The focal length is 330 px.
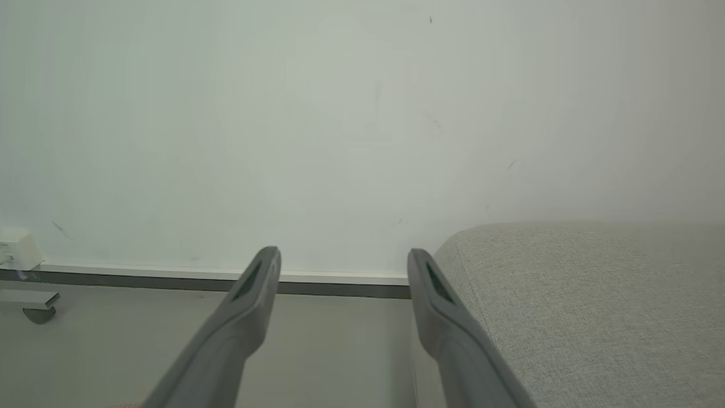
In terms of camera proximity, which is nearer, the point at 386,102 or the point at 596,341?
the point at 596,341

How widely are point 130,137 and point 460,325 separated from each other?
794 millimetres

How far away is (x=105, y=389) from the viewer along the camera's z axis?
21.85 inches

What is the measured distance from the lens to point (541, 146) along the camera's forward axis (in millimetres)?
634

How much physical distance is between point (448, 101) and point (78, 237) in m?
0.929

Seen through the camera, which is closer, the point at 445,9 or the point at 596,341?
the point at 596,341

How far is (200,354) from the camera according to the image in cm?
6.6

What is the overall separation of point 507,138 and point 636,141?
0.241 metres

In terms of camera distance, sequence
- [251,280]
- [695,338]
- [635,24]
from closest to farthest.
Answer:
[251,280] → [695,338] → [635,24]

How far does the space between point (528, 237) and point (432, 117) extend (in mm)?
307

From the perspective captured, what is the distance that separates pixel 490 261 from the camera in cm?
37.6

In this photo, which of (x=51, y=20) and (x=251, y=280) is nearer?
(x=251, y=280)

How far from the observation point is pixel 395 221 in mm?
716

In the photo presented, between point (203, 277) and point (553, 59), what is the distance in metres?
0.871

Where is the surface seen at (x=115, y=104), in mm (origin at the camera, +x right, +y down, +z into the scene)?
(-494, -201, 635)

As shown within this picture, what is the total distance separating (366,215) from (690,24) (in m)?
0.640

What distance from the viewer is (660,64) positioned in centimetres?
56.6

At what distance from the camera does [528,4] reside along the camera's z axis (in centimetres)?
54.5

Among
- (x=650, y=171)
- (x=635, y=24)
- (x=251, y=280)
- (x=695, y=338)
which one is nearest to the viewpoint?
(x=251, y=280)

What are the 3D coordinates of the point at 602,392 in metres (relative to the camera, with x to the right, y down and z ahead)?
(0.170, 0.133, 0.217)

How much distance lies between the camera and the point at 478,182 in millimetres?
670

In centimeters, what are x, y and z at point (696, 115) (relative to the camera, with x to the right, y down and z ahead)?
(60.4, -16.2, 59.4)

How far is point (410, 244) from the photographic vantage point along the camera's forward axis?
73.7 cm
